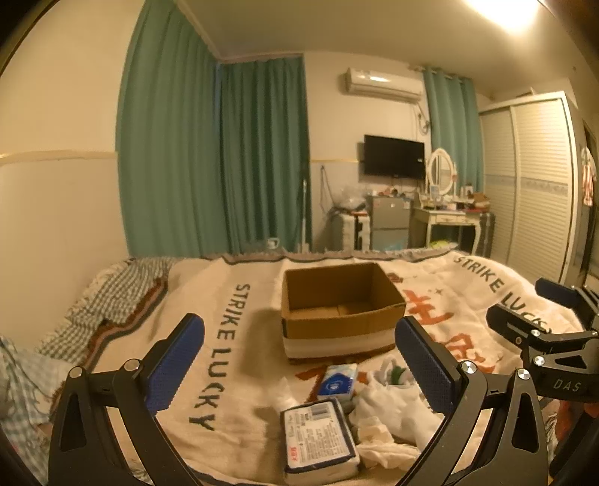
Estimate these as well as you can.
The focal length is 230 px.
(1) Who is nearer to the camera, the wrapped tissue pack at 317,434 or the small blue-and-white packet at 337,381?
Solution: The wrapped tissue pack
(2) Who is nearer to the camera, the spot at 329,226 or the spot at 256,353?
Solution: The spot at 256,353
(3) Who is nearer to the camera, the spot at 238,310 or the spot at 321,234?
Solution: The spot at 238,310
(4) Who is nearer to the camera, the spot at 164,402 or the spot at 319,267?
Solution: The spot at 164,402
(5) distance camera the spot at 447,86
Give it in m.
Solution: About 1.830 metres
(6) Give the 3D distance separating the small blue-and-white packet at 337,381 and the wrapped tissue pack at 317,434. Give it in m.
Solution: About 0.113 metres
